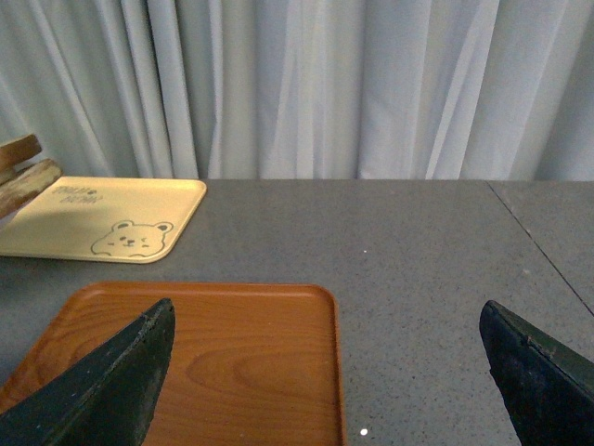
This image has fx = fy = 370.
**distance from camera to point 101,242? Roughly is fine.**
roughly 53 cm

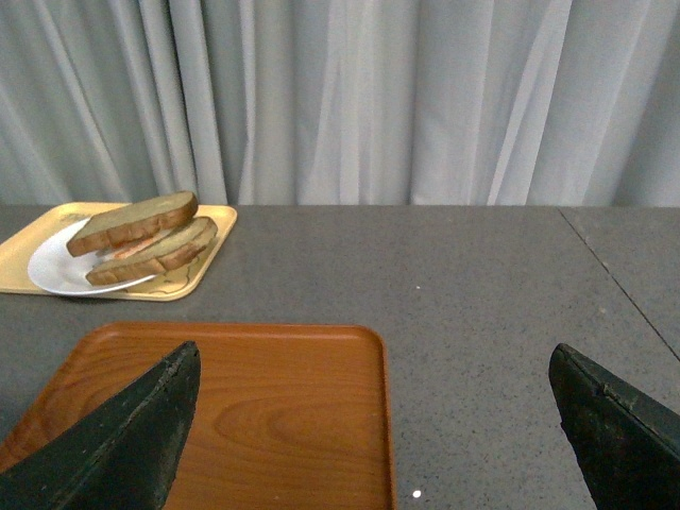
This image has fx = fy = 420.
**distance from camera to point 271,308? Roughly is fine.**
roughly 48 cm

